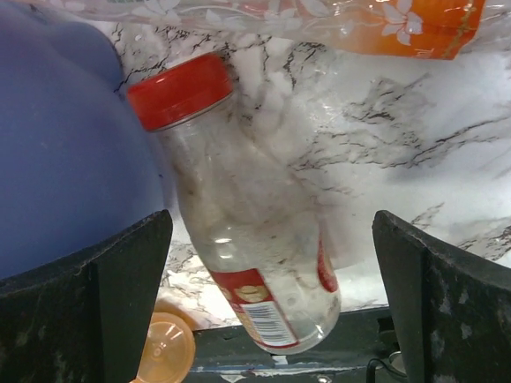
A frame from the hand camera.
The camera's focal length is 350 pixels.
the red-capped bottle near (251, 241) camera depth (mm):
147
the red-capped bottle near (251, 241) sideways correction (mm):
left 8
